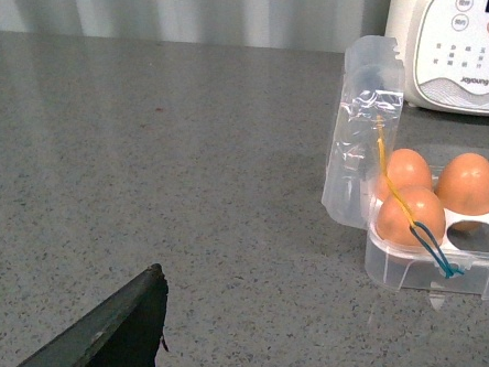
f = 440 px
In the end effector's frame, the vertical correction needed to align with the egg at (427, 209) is 0.077m down.
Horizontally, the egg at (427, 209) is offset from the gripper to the right.
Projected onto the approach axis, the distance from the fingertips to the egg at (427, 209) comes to 0.151m.
